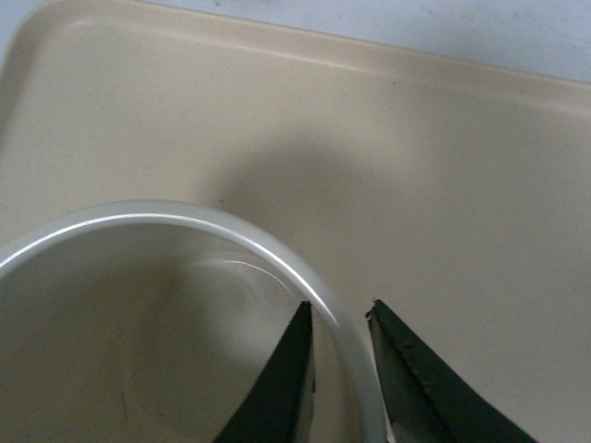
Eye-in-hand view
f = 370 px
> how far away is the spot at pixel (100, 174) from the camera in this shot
about 172 millimeters
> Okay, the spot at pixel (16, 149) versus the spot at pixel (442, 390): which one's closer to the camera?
the spot at pixel (442, 390)
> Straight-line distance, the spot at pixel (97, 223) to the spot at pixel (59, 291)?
about 30 millimeters
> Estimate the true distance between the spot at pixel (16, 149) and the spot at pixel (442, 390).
about 207 millimeters
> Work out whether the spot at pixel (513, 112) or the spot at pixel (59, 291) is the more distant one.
the spot at pixel (513, 112)
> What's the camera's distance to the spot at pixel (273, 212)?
about 165 millimeters
